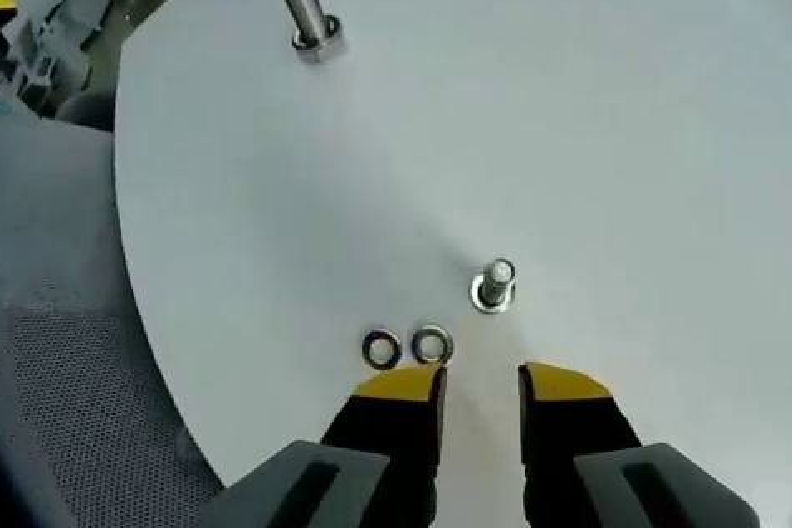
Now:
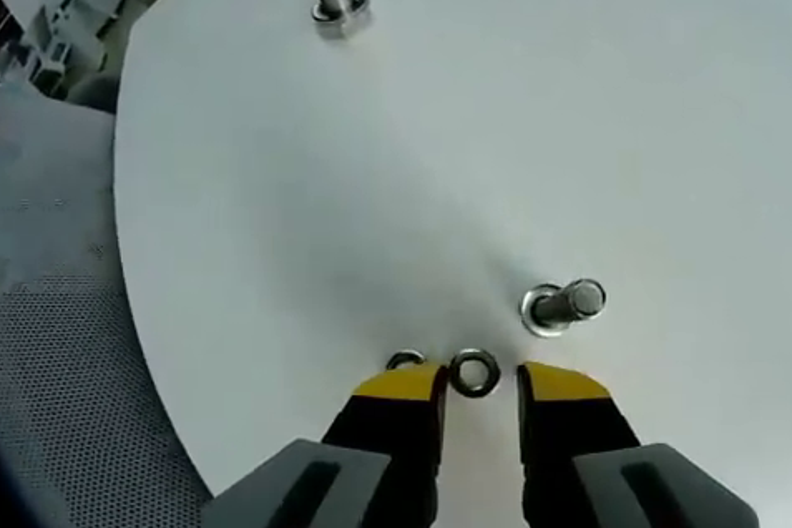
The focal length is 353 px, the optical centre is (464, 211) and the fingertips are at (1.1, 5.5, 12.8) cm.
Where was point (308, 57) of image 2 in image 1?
[287, 80]
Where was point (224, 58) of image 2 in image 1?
[213, 81]
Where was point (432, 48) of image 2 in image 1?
[398, 71]
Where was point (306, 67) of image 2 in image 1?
[286, 89]
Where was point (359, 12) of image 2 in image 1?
[334, 39]
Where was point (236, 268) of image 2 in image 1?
[233, 271]
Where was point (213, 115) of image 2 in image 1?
[205, 134]
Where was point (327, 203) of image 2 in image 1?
[310, 212]
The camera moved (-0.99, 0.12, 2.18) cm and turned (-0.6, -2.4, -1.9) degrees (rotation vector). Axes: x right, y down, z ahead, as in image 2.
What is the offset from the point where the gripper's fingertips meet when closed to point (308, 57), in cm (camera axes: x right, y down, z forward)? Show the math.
Match in image 1: (287, 80)
Lens distortion: too large to triangulate
Depth by eye ≈ 18.0 cm
Right of the camera ≈ -9.3 cm
Down from the camera ≈ -9.2 cm
From the fingertips = (right, down, depth) - fingertips = (-9.3, -9.2, 18.0) - (1.1, 5.5, 12.8) = (-10.4, -14.7, 5.2) cm
Is that point where the fingertips would close? no
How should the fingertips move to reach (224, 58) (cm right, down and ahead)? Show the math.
Match in image 1: (213, 81)
Lens distortion: too large to triangulate
Depth by eye ≈ 19.0 cm
Right of the camera ≈ -17.1 cm
Down from the camera ≈ -10.8 cm
From the fingertips = (right, down, depth) - fingertips = (-17.1, -10.8, 19.0) - (1.1, 5.5, 12.8) = (-18.2, -16.3, 6.2) cm
Is that point where the fingertips would close? no
